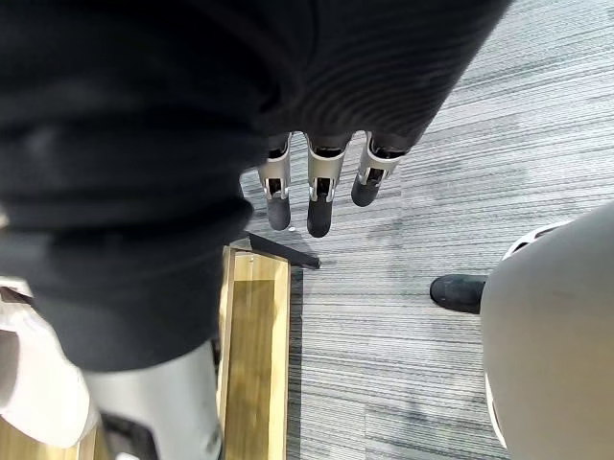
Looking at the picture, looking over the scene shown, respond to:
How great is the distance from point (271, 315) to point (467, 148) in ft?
1.624

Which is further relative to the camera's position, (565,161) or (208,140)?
(565,161)

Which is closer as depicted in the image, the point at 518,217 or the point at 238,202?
the point at 238,202

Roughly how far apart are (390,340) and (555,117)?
488 mm

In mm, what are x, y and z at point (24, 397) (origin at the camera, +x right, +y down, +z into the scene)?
(-239, 136, 248)

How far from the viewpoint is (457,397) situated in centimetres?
49.3

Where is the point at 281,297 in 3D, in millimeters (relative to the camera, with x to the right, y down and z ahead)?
(-33, 112, 576)

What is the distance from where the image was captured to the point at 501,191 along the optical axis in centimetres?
51.0

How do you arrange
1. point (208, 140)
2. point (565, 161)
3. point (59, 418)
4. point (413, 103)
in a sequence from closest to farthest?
1. point (208, 140)
2. point (413, 103)
3. point (59, 418)
4. point (565, 161)

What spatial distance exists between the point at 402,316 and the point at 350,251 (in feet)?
0.542

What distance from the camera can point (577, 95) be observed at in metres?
0.479

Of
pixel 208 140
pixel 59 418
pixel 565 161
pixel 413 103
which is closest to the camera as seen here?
pixel 208 140

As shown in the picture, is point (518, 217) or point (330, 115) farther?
point (518, 217)

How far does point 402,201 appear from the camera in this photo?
0.587 m

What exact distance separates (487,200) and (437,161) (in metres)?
0.118

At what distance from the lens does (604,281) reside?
0.133 m

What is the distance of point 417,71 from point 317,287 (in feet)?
1.983

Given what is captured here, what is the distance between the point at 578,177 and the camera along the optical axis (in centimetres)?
46.2

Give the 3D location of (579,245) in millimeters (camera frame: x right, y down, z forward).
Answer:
(150, 2, 152)

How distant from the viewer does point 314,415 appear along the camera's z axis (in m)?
0.602

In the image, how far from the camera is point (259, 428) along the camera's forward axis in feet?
1.765

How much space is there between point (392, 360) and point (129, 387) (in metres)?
0.574

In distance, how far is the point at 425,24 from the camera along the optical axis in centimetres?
4.9
